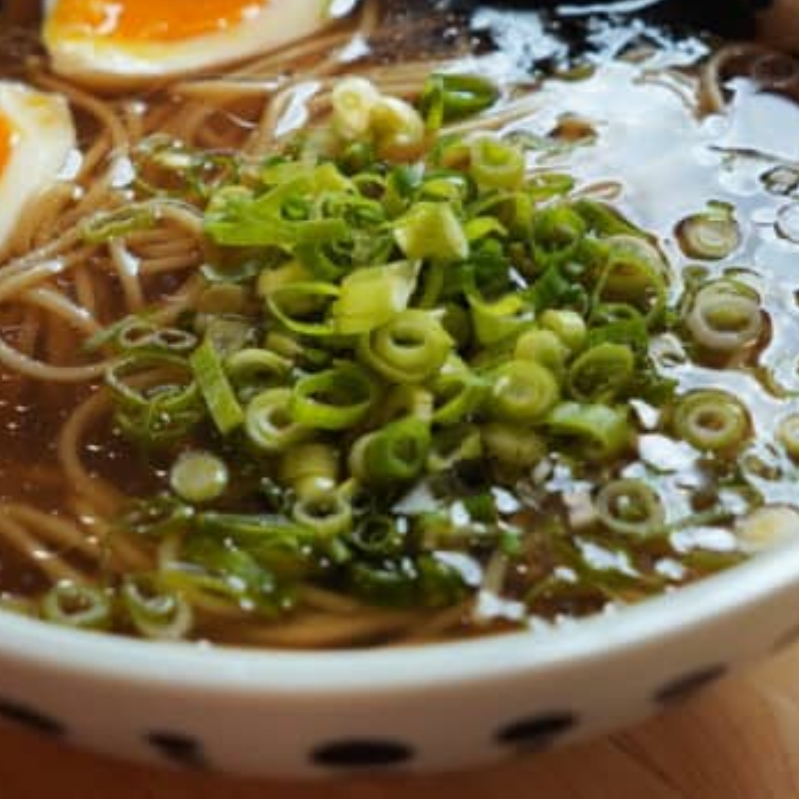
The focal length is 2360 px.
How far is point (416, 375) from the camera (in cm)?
31.6
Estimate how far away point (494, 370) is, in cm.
32.1
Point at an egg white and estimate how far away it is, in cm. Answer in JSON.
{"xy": [249, 37], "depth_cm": 39.1}
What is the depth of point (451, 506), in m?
0.32
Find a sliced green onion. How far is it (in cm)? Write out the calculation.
Location: (216, 389)
Edges: (200, 345), (230, 432)
Apparent span = √((230 − 200)² + (432 − 345)²) = 92 px
Real span ≈ 1.3 cm
Distance = focal length × real span / apparent span = 2360 × 1.3 / 92 = 33.3 cm
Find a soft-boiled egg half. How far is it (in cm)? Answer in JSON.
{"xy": [187, 1], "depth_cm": 39.5}
